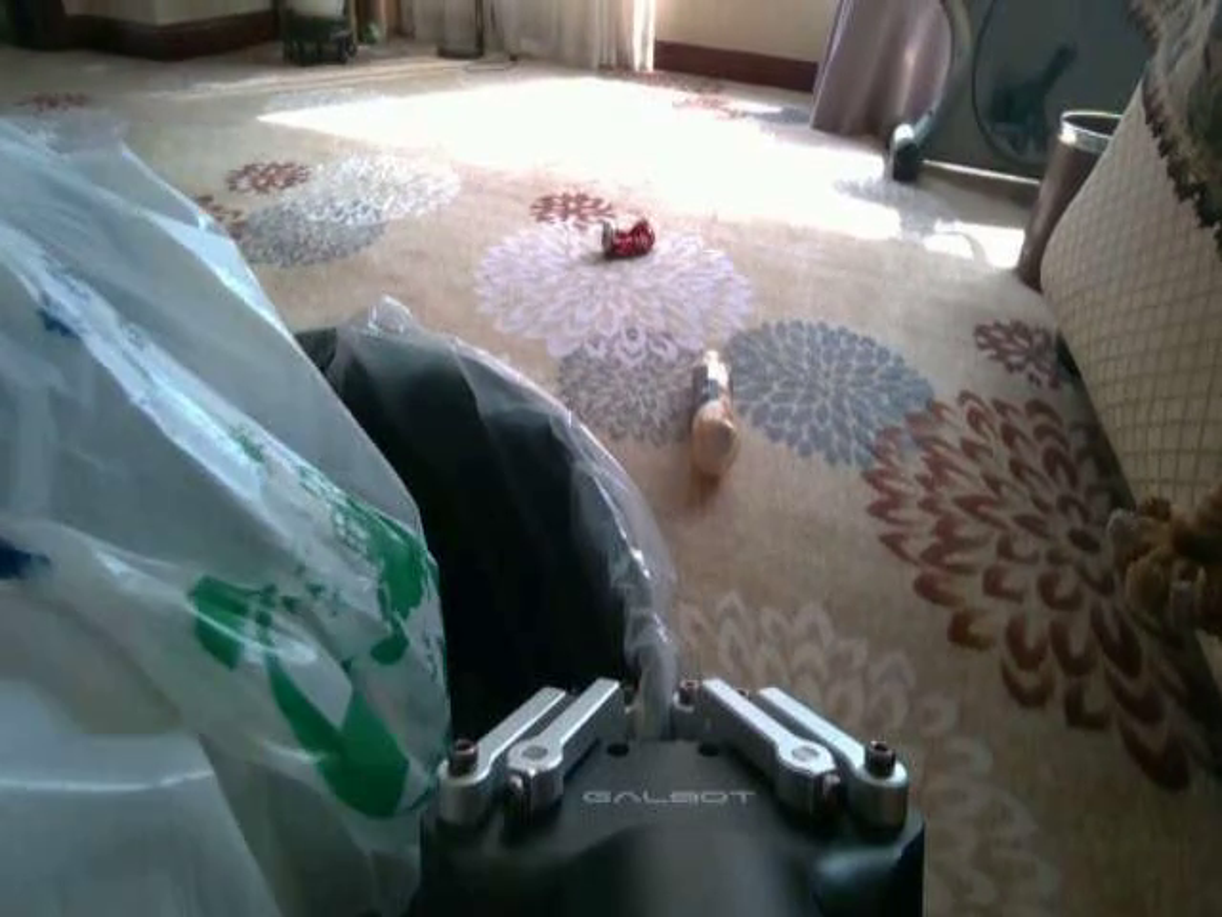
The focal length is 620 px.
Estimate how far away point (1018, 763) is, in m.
0.584
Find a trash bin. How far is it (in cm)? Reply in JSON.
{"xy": [1083, 134], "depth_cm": 124.2}
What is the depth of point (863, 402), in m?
1.003
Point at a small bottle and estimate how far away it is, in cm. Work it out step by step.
Location: (715, 428)
Endpoints: (715, 352), (715, 476)
Size in the image = 476 - 352 = 124 px
Physical size ≈ 17.9 cm
Distance from the camera = focal length × physical size / size in the image = 620 × 17.9 / 124 = 89.5 cm
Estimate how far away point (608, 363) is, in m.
1.046
